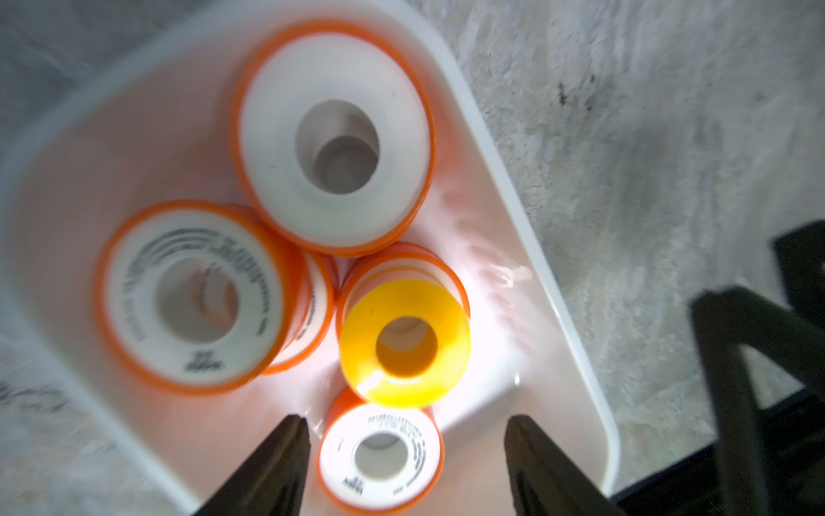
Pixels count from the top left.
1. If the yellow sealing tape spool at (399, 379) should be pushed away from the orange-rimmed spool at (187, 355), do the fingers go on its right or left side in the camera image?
Left.
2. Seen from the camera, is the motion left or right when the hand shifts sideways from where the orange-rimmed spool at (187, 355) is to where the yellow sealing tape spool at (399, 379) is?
Right.
